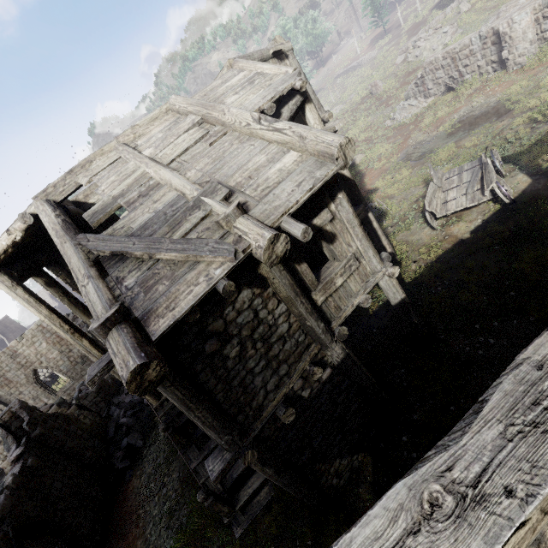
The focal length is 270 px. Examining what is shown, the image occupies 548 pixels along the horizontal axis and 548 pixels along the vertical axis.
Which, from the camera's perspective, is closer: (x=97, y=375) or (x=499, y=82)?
(x=97, y=375)

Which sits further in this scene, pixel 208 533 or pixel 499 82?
pixel 499 82

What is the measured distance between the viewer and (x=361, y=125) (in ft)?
85.4

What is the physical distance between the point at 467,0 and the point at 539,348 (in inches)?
1606

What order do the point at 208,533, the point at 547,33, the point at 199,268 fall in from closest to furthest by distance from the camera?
the point at 199,268 → the point at 208,533 → the point at 547,33

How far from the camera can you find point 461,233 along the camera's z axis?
9.53 metres

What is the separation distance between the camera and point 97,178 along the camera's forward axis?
23.1 feet

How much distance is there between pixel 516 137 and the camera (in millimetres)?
10953

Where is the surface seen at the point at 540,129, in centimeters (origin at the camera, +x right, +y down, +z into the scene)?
(998, -540, 1025)

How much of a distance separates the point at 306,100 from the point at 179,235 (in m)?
5.76

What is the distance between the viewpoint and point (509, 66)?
1544cm

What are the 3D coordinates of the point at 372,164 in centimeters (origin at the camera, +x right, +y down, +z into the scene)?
(691, -763, 1914)

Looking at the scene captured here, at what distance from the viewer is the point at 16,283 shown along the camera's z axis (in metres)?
7.32

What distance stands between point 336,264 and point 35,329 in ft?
93.2

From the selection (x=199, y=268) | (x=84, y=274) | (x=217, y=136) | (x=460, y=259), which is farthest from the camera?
(x=460, y=259)

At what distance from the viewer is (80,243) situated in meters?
5.33

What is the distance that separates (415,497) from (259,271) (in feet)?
13.1

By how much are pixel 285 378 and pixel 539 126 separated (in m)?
13.4

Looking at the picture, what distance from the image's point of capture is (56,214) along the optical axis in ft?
21.4

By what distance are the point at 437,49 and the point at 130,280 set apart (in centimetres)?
3340

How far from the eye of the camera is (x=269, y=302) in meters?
5.23

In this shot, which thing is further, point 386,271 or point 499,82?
point 499,82

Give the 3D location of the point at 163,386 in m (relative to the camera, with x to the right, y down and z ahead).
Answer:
(-1.78, 1.80, 4.39)
